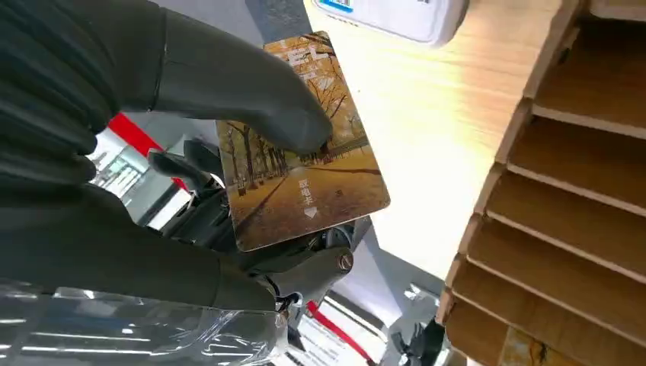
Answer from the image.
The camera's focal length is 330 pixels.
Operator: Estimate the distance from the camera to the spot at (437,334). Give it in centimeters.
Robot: 188
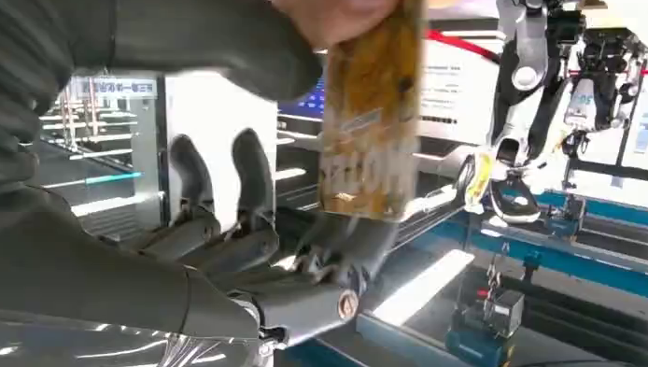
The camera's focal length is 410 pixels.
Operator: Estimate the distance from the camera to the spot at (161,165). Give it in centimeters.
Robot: 380
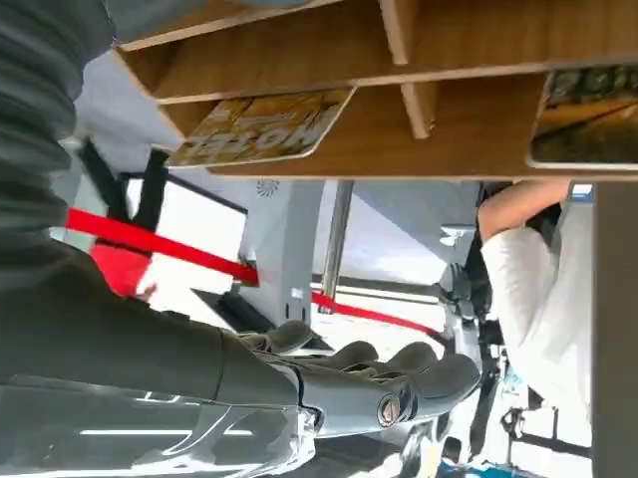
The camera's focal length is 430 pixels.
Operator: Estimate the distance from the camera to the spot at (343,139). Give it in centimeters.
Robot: 16
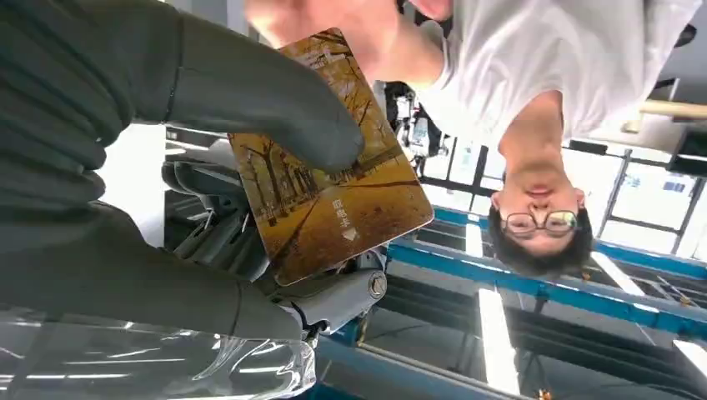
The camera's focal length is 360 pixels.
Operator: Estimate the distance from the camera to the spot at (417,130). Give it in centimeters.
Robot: 443
